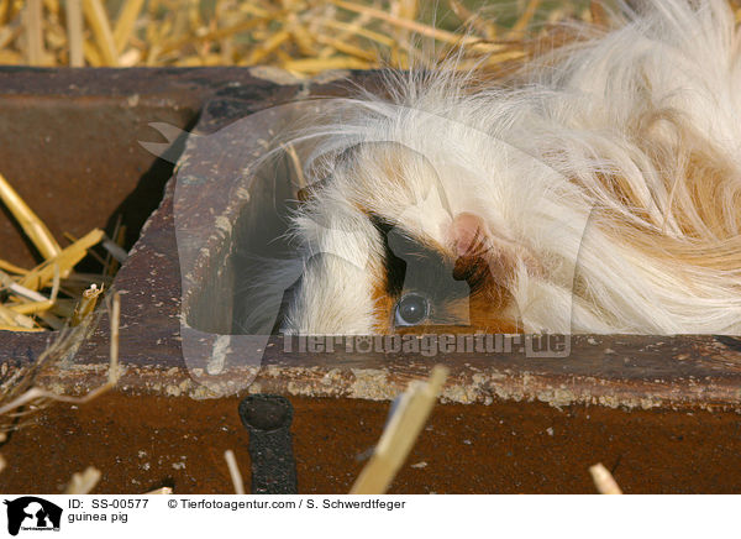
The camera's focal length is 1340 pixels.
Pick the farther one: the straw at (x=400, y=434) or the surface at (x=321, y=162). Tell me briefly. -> The farther one is the surface at (x=321, y=162).
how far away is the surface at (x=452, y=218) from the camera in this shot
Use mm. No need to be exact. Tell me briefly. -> Close to 527 mm.
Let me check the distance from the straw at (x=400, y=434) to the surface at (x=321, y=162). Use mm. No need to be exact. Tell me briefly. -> roughly 208 mm
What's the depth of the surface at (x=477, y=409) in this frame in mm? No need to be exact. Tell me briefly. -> Approximately 452 mm.
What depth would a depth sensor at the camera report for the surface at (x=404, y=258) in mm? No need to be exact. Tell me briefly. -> Approximately 533 mm.
